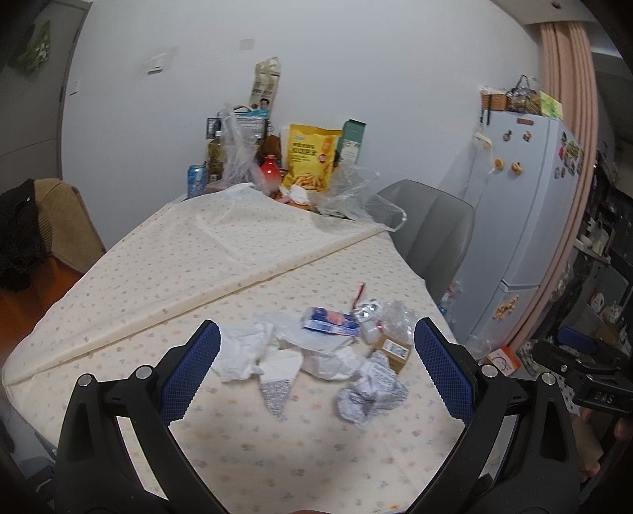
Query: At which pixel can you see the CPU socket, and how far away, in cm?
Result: No CPU socket in view, so I can't say.
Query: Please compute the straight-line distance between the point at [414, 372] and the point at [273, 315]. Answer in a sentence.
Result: I get 20.4cm.
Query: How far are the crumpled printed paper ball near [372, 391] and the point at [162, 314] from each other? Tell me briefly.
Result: Best guess: 27.5cm.
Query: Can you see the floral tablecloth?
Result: Yes.
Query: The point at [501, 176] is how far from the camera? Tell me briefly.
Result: Looks like 92.9cm.
